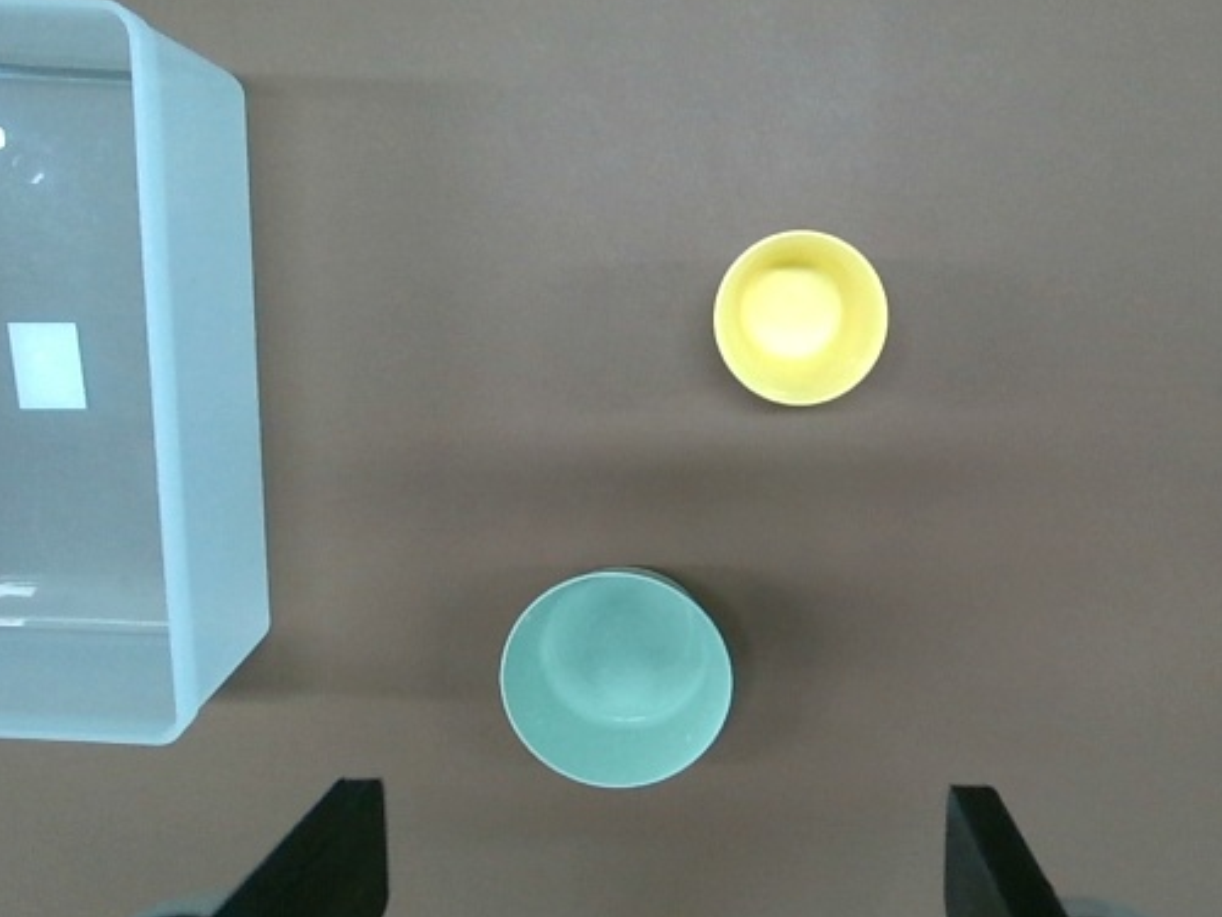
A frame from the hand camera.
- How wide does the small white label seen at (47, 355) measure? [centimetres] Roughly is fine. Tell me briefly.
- The true width of the small white label seen at (47, 355) is 3 centimetres.
